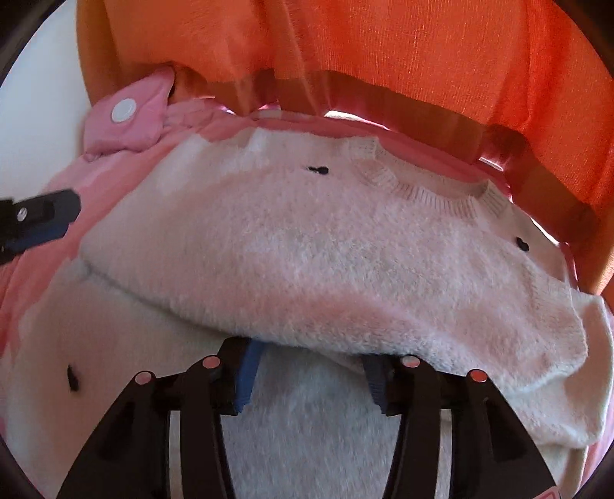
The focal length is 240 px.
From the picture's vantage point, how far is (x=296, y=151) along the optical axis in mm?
236

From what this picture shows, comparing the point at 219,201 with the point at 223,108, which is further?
the point at 223,108

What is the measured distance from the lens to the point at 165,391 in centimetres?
6.2

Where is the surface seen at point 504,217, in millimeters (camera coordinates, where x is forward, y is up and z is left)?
(192, 45, -211)

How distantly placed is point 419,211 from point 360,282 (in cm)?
9.2

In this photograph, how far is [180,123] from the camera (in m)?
0.31

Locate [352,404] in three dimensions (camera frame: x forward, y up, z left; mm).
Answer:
(100, -72, -21)

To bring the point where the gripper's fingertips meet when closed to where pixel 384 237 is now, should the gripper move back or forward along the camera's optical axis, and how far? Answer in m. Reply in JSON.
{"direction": "forward", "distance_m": 0.026}

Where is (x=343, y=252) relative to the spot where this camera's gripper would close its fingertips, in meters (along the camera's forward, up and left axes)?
(0.015, 0.040, -0.019)

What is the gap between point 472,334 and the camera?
116 mm

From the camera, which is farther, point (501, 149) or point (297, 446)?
point (501, 149)

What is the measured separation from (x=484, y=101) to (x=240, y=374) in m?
0.32

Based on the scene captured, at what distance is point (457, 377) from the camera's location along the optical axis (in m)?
0.07

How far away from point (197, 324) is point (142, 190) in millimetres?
151

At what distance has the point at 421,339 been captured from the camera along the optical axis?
85mm

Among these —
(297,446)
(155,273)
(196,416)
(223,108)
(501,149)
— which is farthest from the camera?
(223,108)

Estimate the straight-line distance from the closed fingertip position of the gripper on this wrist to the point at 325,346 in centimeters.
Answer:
3.4

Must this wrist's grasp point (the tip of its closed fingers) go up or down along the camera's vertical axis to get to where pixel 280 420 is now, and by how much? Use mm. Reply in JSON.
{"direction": "down", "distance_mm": 41}

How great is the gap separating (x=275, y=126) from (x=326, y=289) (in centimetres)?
27.2

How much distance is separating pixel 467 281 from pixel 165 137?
427mm

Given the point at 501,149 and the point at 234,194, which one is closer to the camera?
the point at 234,194

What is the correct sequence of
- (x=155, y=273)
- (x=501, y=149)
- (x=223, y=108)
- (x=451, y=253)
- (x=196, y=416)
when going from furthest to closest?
1. (x=223, y=108)
2. (x=501, y=149)
3. (x=451, y=253)
4. (x=155, y=273)
5. (x=196, y=416)

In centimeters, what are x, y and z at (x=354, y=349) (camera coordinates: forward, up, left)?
(9.1, -3.7, -1.8)

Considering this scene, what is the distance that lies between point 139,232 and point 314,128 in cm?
24.7

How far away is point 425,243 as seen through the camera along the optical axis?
0.514 feet

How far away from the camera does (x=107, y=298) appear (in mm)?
125

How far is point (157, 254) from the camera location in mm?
134
